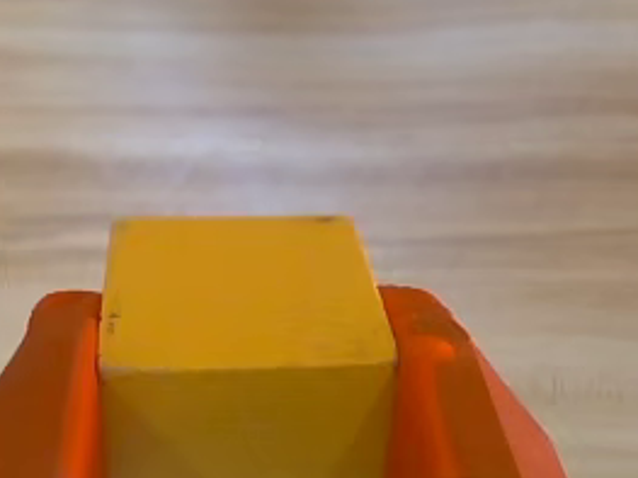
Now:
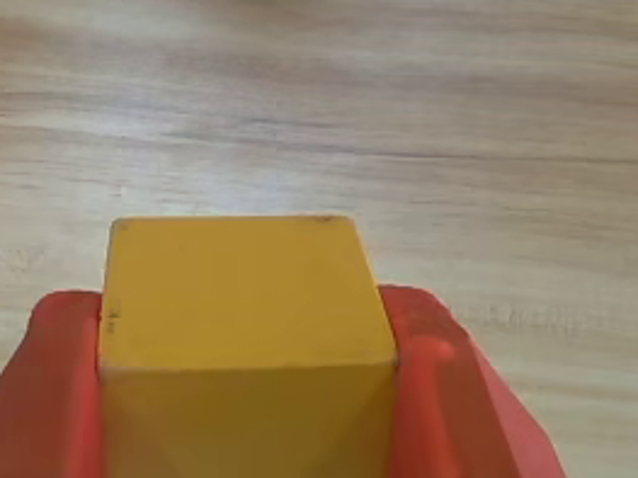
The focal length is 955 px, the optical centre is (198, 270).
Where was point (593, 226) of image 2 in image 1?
[626, 295]
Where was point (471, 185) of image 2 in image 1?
[499, 266]
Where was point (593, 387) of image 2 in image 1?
out of view
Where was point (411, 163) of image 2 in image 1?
[436, 250]
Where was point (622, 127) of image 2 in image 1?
out of view
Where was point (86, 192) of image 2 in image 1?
hidden
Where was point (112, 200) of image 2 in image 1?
hidden
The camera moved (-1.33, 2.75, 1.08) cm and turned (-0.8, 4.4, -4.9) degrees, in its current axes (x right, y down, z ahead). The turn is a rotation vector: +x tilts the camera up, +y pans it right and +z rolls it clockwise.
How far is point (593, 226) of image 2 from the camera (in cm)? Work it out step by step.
Match in image 1: (626, 295)
Lens distortion: small
Corrected for the turn = (626, 295) rotated by (0.8, -4.4, 4.9) degrees = (538, 313)
Disparity in y = 313 − 226 = 87 px
Pixels from centre = 313 − 270 = 43 px
Depth = (focal length × move down − pixels from centre × move ahead) ÷ disparity = (955 × 2.75 − 43 × 1.08) ÷ 87 = (2626.25 − 46.44) ÷ 87 = 2579.81 ÷ 87 = 29.7 cm
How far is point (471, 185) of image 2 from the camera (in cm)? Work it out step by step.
Match in image 1: (499, 266)
Lens distortion: small
Corrected for the turn = (499, 266) rotated by (0.8, -4.4, 4.9) degrees = (420, 275)
Disparity in y = 275 − 185 = 90 px
Pixels from centre = 275 − 270 = 5 px
Depth = (focal length × move down − pixels from centre × move ahead) ÷ disparity = (955 × 2.75 − 5 × 1.08) ÷ 90 = (2626.25 − 5.4) ÷ 90 = 2620.85 ÷ 90 = 29.1 cm
